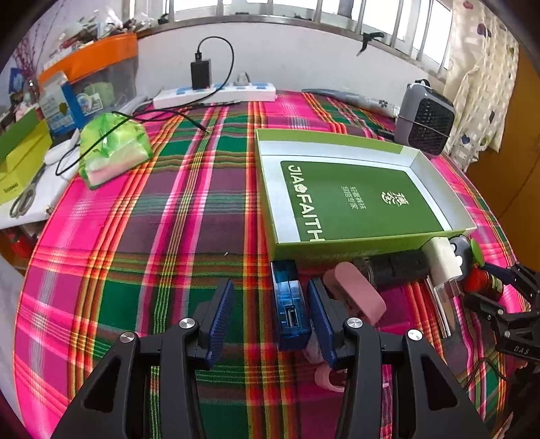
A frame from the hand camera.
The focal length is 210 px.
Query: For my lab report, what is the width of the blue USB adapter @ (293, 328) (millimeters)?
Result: 16 mm
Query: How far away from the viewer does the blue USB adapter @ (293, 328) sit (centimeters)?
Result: 9.2 cm
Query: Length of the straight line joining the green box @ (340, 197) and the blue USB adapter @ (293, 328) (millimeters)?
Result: 143 mm
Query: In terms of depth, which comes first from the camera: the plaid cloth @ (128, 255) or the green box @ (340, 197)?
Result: The plaid cloth
